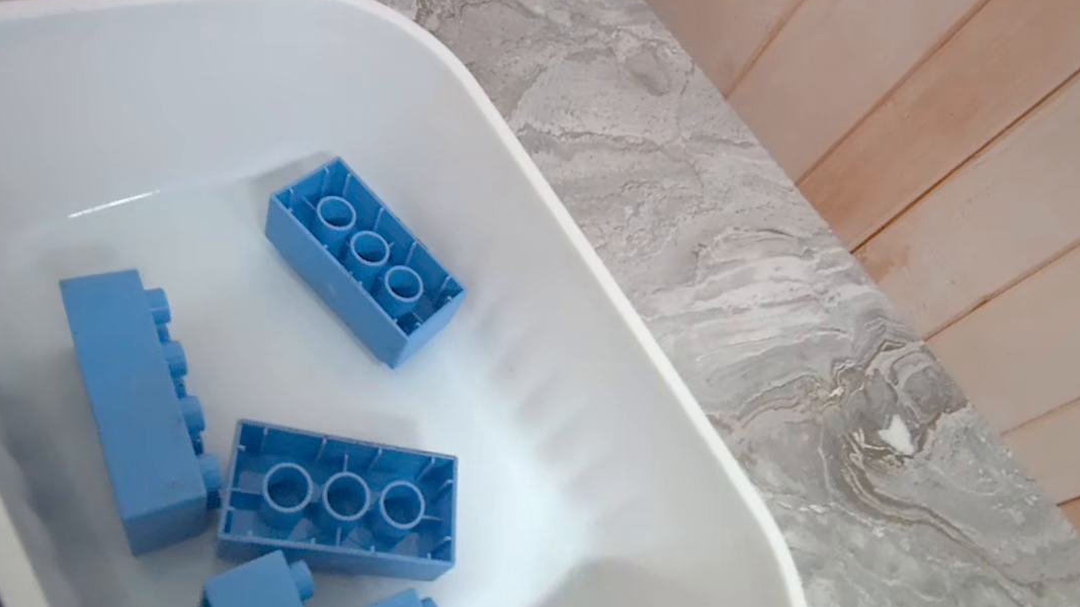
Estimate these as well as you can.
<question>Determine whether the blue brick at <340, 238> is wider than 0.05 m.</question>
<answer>No.</answer>
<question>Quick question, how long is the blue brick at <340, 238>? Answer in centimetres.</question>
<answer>Looks like 6.3 cm.</answer>
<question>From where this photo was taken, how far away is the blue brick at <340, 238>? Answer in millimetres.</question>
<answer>That's 217 mm.</answer>
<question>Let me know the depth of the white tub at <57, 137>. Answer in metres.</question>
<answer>It's 0.182 m away.</answer>
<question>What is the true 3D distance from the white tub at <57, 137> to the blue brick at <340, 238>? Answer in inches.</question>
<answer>~3.1 in</answer>
